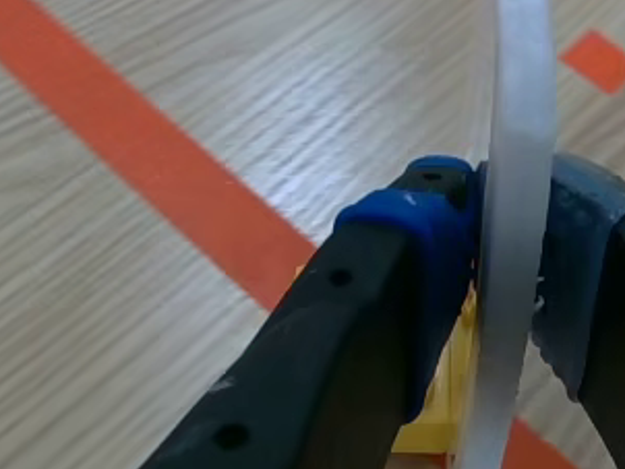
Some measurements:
The point at [125, 104] vs the leaf card at [514, 91]: is the first one farther from the camera? Answer yes or no. Answer: yes
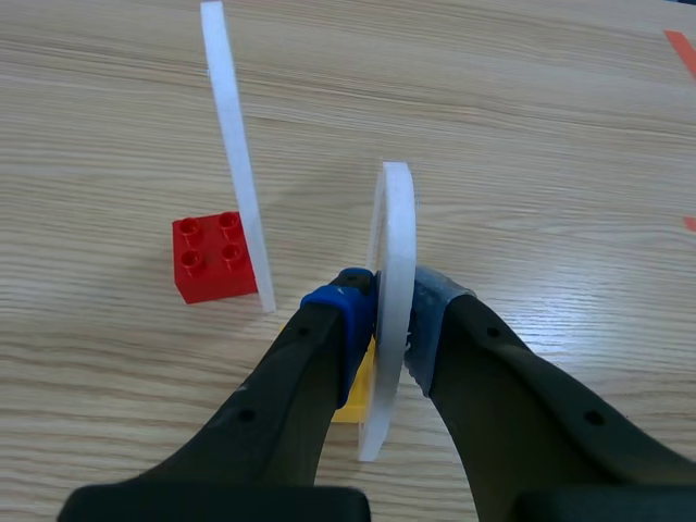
The red brick at [208, 256] vs the white round-topped leaf card at [392, 250]: is the first one farther from the camera? Answer yes or no. Answer: yes
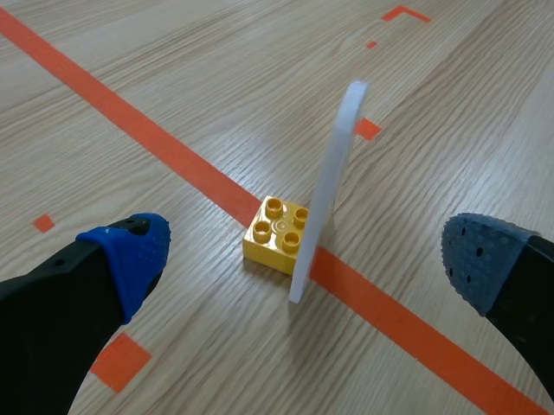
The small yellow brick at [279, 233] vs the point at [369, 72]: is the first one farther from the camera? Answer yes or no. Answer: no
